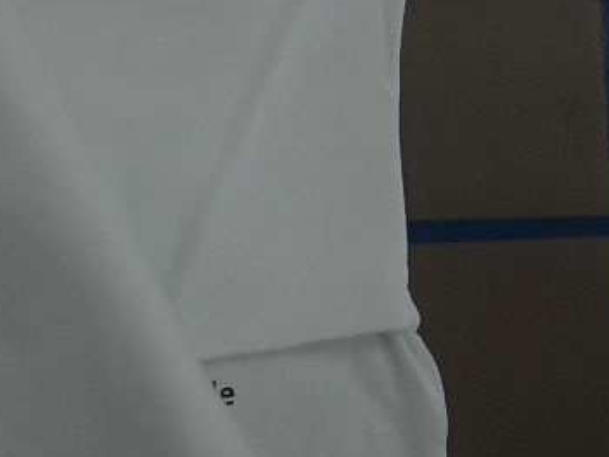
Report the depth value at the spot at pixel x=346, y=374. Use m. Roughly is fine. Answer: 0.31 m.
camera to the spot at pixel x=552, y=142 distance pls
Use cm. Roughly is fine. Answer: 38 cm.
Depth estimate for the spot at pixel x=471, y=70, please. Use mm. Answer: 354 mm.
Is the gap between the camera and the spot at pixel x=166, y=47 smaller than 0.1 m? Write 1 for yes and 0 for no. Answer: 0
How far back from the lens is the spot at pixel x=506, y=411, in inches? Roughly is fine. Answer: 14 in.
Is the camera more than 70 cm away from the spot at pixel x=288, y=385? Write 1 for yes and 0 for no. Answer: 0
